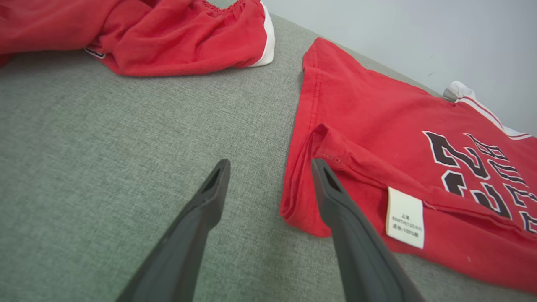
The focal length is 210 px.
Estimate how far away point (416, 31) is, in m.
0.45
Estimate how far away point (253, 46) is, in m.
0.18
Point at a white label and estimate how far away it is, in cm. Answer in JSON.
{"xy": [404, 218], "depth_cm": 11.8}
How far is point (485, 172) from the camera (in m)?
0.19
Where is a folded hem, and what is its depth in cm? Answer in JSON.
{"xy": [319, 146], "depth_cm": 12.2}
